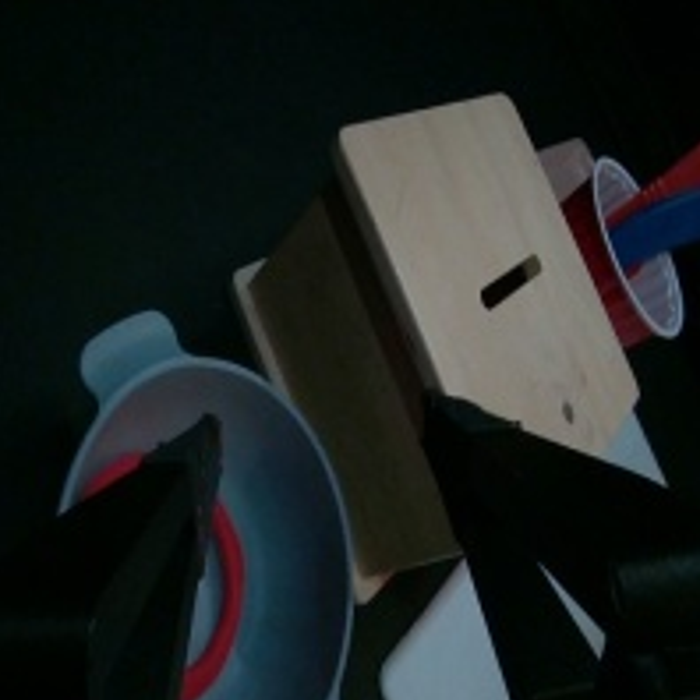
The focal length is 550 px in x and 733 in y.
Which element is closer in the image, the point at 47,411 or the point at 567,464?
the point at 567,464

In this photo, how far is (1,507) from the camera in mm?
238

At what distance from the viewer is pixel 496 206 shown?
30.5cm

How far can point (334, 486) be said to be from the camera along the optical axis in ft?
0.872

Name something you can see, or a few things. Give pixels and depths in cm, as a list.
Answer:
- bowl (302, 556): 27.6 cm

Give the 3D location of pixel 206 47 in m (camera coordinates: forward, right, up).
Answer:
(0.385, -0.103, 0.163)

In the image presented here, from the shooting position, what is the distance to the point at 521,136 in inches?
13.72

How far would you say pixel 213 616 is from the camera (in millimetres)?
269

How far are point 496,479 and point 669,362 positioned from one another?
0.641 m

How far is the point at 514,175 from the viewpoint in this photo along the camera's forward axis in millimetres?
327

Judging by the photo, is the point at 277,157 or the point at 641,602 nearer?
the point at 641,602

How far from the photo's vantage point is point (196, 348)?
313 millimetres

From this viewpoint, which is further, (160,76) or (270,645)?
(160,76)

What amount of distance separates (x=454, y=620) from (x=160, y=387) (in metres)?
0.236

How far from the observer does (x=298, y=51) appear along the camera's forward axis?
441mm

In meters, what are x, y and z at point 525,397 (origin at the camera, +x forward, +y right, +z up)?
(0.270, 0.083, -0.017)

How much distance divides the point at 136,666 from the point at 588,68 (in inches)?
32.16

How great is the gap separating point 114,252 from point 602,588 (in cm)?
28.8
